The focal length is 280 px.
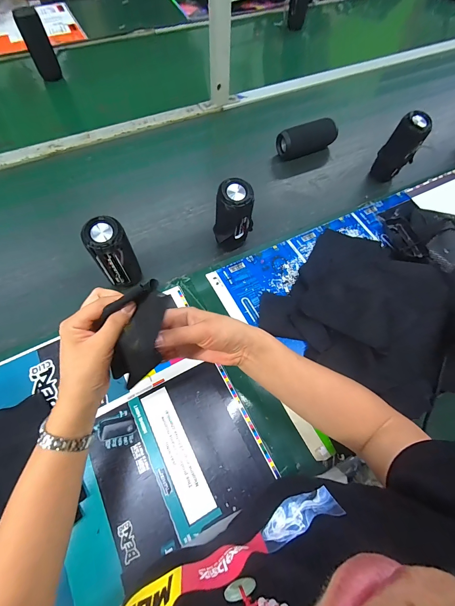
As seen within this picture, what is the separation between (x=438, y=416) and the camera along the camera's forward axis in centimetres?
125.9

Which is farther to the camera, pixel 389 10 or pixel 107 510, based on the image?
pixel 389 10

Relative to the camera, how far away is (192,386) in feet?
1.502

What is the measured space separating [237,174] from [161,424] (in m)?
0.577

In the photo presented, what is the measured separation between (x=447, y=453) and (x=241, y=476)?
10.10 inches

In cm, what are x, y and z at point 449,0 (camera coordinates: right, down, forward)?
(89.5, -122.0, 114.8)

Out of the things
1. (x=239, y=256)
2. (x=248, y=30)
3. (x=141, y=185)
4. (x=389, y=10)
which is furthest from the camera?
(x=389, y=10)

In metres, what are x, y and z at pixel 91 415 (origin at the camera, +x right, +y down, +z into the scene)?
(-0.152, 0.126, 0.318)

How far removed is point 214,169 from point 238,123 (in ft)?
0.606

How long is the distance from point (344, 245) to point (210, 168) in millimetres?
378

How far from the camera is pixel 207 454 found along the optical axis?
0.413 meters

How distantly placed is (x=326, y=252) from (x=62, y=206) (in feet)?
1.910

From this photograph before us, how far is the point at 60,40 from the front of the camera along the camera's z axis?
93.1cm

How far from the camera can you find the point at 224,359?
35.7 cm

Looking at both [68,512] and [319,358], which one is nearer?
[68,512]

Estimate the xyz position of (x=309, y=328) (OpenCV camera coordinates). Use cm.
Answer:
(14.5, 4.4, 50.3)

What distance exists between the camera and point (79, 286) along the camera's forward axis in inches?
23.88

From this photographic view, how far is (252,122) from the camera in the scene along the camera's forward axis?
31.16 inches

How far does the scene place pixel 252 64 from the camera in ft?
4.013

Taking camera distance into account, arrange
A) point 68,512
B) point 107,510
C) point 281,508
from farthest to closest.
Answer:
point 107,510, point 68,512, point 281,508

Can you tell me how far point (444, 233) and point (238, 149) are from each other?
20.03 inches

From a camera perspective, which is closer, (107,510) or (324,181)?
(107,510)

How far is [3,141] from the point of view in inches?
45.61
